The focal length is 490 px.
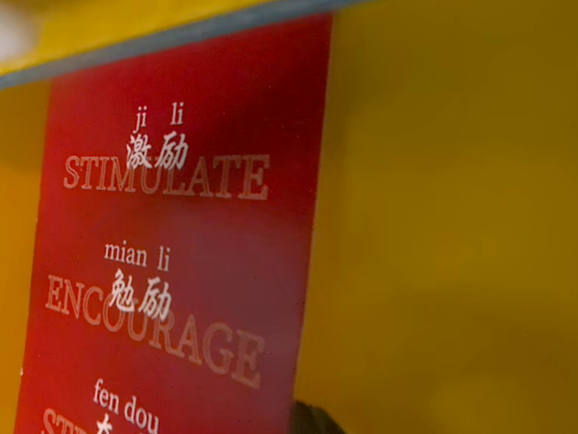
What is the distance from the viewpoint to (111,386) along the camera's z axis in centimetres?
13.4

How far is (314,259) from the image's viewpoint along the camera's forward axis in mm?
117

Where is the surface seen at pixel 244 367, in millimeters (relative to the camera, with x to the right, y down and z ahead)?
(-11, 32, 121)

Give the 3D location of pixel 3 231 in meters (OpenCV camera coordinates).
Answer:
(-0.087, 0.006, 0.137)

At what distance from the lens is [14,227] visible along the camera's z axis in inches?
5.53

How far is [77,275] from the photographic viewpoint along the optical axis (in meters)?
0.141

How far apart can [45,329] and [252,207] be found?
0.079m

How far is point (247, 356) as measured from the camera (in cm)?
12.0

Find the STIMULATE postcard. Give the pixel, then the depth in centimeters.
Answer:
(174,289), 12.8 centimeters

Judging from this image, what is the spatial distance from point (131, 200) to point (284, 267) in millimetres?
47

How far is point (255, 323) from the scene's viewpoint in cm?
12.0

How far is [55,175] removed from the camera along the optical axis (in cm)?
14.7

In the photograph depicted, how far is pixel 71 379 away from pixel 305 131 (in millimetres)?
95

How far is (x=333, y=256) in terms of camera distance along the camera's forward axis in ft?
0.383
